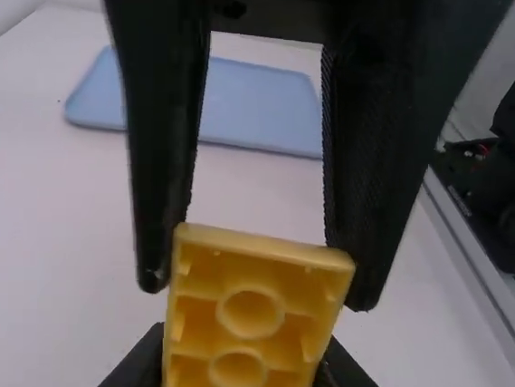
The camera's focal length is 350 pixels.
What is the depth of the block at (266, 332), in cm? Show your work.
Real span ≈ 3.1 cm
Edge pixels: (166, 319), (329, 341)
Span in pixels = √((329 − 166)² + (341 − 319)²) = 164 px
Distance from the camera = focal length × real span ÷ span in pixels = 350 × 3.1 ÷ 164 = 6.6 cm
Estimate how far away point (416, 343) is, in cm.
32.0
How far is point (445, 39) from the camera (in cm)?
5.0
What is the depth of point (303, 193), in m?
0.45
